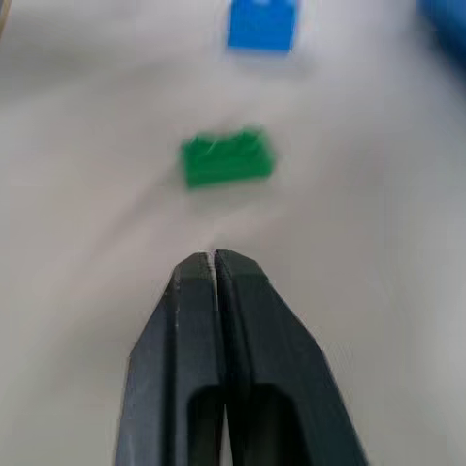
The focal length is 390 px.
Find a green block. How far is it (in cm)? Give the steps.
Position in the image: (226, 158)
Opposite edges: (182, 164), (271, 150)
Apparent size = sqrt((271 - 182)^2 + (164 - 150)^2) = 90 px
Real size: about 3.2 cm
Depth = focal length * real size / apparent size = 390 * 3.2 / 90 = 13.9 cm
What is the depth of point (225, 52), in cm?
18.9
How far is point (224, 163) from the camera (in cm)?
13.5
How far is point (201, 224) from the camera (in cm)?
12.8
